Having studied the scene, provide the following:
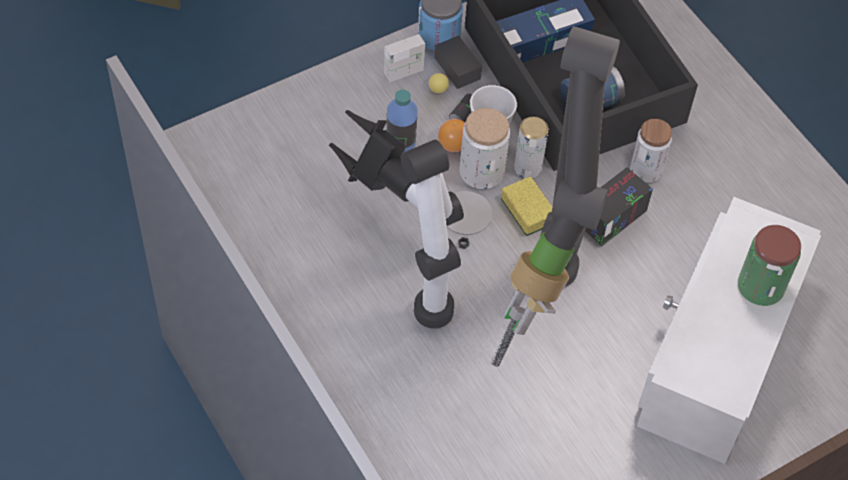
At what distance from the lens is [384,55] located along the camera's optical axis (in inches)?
122.22

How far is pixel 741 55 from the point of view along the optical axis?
13.782 ft

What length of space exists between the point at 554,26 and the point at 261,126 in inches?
24.42

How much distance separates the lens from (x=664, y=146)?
2933 millimetres

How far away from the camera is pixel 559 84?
10.329ft

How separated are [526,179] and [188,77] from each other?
141.2 cm

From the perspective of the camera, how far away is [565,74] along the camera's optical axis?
3163mm

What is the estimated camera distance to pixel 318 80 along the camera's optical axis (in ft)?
10.284

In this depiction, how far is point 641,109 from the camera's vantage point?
9.811 ft

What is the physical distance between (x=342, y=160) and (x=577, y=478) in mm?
731

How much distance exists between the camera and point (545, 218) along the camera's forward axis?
292.7cm

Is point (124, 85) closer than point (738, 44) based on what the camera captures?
Yes

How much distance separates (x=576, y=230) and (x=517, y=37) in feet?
2.865

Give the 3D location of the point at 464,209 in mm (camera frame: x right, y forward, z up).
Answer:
(77, 2969, 58)

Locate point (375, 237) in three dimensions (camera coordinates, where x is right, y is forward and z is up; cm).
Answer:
(-9.1, 293.1, 0.5)

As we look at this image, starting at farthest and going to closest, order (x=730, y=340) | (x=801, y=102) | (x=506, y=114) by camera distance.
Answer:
(x=801, y=102) → (x=506, y=114) → (x=730, y=340)

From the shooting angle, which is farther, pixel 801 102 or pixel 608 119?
pixel 801 102
